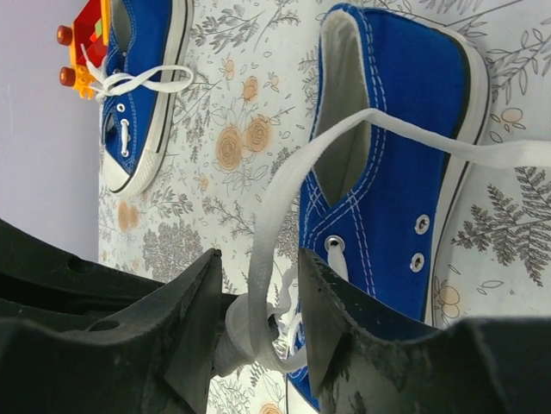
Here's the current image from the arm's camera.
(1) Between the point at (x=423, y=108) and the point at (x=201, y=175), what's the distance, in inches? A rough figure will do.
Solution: 10
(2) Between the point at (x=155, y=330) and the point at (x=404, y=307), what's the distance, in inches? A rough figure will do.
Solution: 5
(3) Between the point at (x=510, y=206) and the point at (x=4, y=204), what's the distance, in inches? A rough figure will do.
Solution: 28
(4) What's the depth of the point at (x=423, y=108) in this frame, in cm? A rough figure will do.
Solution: 15
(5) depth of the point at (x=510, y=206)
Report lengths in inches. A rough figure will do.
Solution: 7
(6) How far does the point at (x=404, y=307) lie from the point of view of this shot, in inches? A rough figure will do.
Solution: 7
